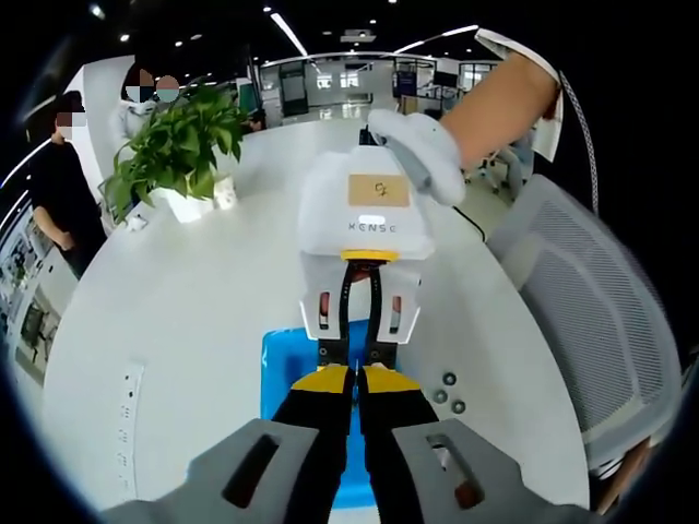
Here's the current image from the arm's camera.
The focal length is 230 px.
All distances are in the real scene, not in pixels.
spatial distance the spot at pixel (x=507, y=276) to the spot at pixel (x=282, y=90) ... 5620 millimeters
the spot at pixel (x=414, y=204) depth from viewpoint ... 95 millimeters
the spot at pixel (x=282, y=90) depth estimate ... 3919 millimeters
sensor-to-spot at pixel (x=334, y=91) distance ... 4011 millimeters
